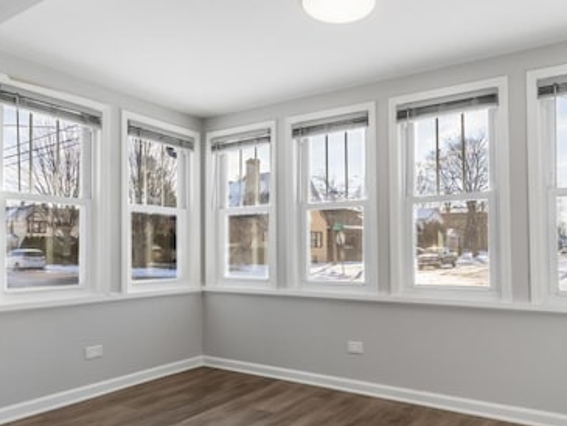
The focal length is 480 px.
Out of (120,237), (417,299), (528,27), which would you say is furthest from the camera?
(120,237)

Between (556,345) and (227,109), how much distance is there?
11.7ft

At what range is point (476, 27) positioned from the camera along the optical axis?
9.90 ft

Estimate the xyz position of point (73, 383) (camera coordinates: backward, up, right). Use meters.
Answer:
(-3.87, -1.35, -1.63)

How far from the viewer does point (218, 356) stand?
15.9 feet

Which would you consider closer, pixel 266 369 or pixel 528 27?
pixel 528 27

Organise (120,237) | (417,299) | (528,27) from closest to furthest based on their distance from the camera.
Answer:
(528,27) < (417,299) < (120,237)

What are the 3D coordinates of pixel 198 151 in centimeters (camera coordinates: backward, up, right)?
(-509, 62, -86)

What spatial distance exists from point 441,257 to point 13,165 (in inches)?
129

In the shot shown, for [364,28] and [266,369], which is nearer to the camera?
[364,28]

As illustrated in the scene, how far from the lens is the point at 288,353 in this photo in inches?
171

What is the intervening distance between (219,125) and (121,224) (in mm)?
1449

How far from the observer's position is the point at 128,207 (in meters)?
4.35

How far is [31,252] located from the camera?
3.78m

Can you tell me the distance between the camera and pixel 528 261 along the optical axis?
317cm

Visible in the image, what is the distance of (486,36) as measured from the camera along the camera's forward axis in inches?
124

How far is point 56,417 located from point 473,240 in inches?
130

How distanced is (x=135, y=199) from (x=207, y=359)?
69.6 inches

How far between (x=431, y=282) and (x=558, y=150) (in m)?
1.33

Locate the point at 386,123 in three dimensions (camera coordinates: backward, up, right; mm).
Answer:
(-3917, 729, 856)

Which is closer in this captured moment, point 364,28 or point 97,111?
point 364,28

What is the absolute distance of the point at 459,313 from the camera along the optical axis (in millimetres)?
3428

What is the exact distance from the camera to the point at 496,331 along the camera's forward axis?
3258mm
